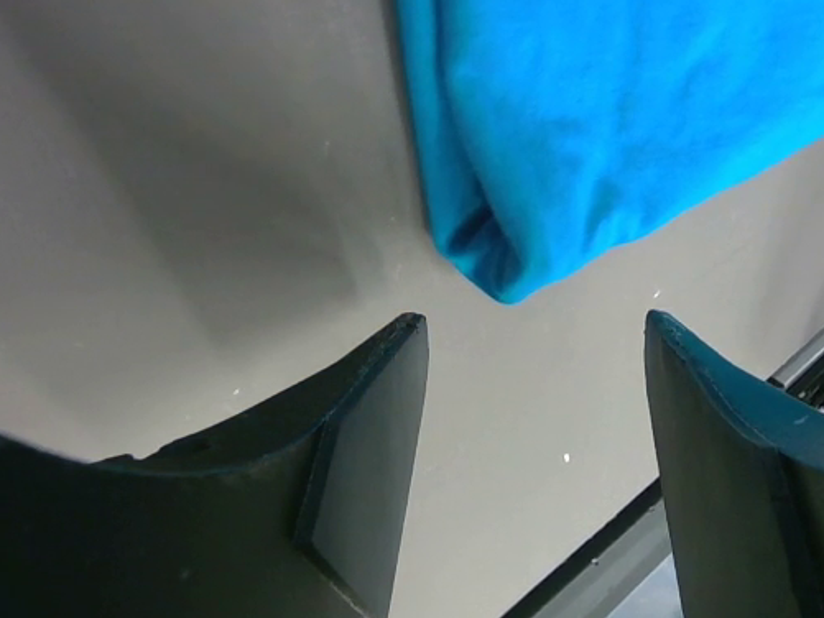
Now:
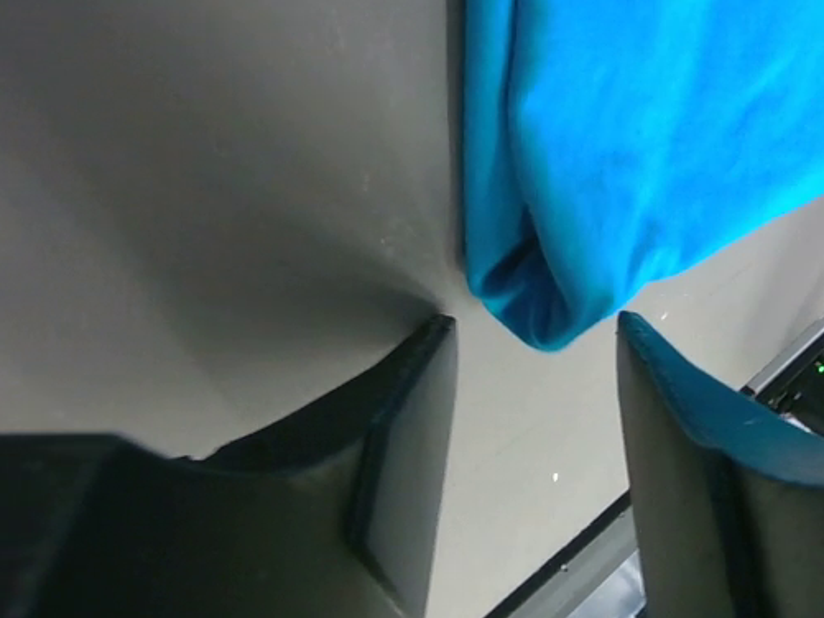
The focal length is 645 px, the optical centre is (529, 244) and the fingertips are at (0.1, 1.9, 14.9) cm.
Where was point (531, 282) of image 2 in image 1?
[494, 244]
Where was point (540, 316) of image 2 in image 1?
[496, 268]
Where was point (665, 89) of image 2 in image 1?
[599, 60]
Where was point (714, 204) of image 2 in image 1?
[667, 168]
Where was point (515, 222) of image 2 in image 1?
[468, 183]
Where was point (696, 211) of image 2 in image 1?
[651, 174]
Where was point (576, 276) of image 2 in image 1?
[528, 231]
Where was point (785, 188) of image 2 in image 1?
[738, 152]
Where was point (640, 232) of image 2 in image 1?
[595, 195]
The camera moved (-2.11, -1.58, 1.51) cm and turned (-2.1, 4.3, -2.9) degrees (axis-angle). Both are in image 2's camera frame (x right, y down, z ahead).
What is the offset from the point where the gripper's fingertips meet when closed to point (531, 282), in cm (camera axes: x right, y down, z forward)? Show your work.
Same point in image 1: (494, 244)
Lens distortion: small
With the camera's turn undone = (494, 244) rotated by (2.1, -4.3, 2.9) degrees = (446, 217)
Parallax in x = 446 - 531 = -85 px
Pixels from centre = 446 - 529 = -83 px
Depth = (focal length · move right - pixels from centre · move ahead) / parallax = (645 · (-2.11) - (-83) · 1.51) / (-85) = (-1360.95 - (-125.33)) / (-85) = -1235.62 / (-85) = 14.5 cm
Right of the camera = (x - centre x) · depth / focal length = (531 - 529) · 14.5 / 645 = 0.0 cm
Down from the camera = (y - centre y) · depth / focal length = (282 - 244) · 14.5 / 645 = 0.9 cm
Offset = (right, down, depth) - fingertips = (0.0, 0.9, 14.5) - (0.1, 1.9, 14.9) = (-0.1, -1.0, -0.4) cm
Would the fingertips close on that exact spot? maybe
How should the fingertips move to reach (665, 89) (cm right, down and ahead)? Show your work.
Same point in image 1: (599, 60)
Lens distortion: small
With the camera's turn undone = (599, 60) rotated by (2.1, -4.3, 2.9) degrees = (561, 38)
Parallax in x = 561 - 665 = -104 px
Pixels from centre = 561 - 529 = 32 px
Depth = (focal length · move right - pixels from centre · move ahead) / parallax = (645 · (-2.11) - 32 · 1.51) / (-104) = (-1360.95 - 48.32) / (-104) = -1409.27 / (-104) = 13.6 cm
Right of the camera = (x - centre x) · depth / focal length = (665 - 529) · 13.6 / 645 = 2.9 cm
Down from the camera = (y - centre y) · depth / focal length = (89 - 244) · 13.6 / 645 = -3.3 cm
Offset = (right, down, depth) - fingertips = (2.9, -3.3, 13.6) - (0.1, 1.9, 14.9) = (2.8, -5.2, -1.3) cm
Would the fingertips close on that exact spot? no
